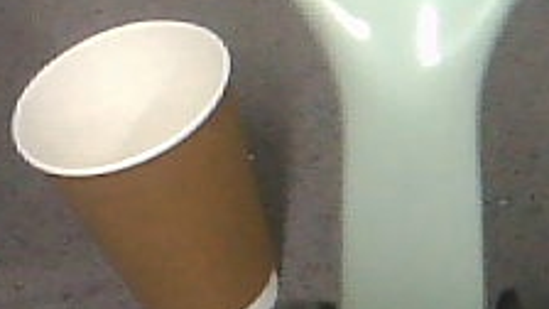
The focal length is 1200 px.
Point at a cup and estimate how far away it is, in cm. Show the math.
Location: (128, 118)
Edge pixels: (78, 45), (275, 290)
Span in the image = sqrt((275 - 78)^2 + (290 - 45)^2) = 314 px
Actual span ≈ 14.1 cm
Distance = focal length * actual span / span in the image = 1200 * 14.1 / 314 = 53.9 cm
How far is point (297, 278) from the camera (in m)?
0.569
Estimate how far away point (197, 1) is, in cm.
76.0
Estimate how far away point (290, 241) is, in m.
0.587
